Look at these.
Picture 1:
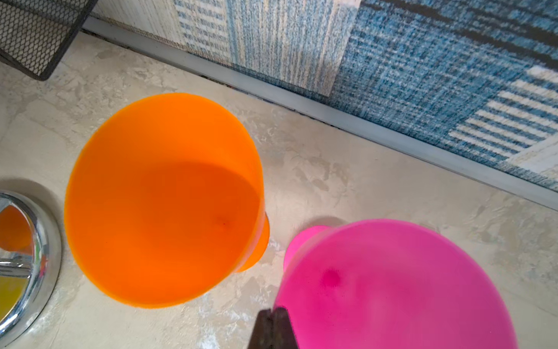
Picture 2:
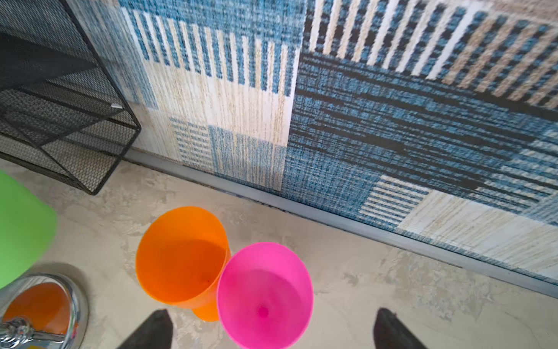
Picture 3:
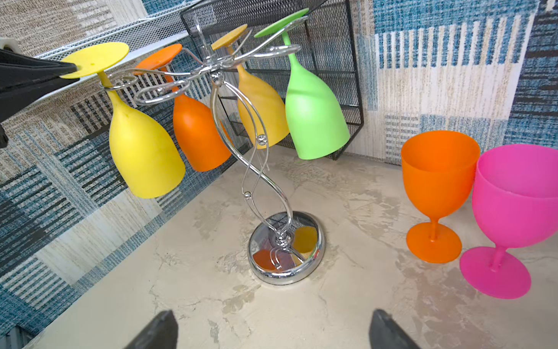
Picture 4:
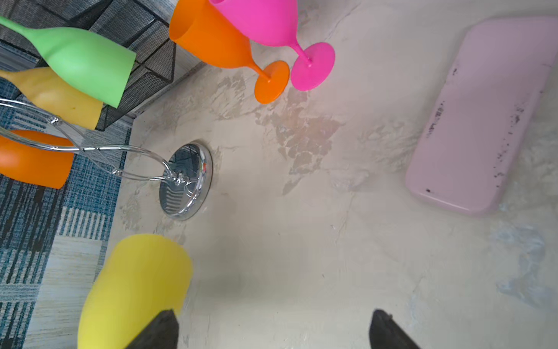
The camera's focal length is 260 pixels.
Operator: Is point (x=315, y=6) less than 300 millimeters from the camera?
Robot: no
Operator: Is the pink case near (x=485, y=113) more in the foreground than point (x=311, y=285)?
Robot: yes
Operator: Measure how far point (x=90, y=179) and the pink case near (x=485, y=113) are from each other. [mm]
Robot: 875
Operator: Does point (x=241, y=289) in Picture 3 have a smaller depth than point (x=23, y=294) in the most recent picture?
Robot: yes
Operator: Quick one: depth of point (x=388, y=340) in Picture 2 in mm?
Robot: 86
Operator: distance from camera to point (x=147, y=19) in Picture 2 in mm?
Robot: 298
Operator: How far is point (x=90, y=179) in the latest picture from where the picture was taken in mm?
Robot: 722
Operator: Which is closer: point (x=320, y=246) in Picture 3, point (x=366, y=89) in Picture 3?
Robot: point (x=320, y=246) in Picture 3
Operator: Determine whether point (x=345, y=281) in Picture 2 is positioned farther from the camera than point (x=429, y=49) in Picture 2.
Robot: yes
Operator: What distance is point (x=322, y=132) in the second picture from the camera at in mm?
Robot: 349
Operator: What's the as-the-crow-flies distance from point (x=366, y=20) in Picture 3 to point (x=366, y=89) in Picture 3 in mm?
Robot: 123
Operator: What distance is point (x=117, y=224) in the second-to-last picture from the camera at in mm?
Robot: 640
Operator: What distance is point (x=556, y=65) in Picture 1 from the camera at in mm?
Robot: 204
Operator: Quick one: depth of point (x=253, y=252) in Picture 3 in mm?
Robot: 479
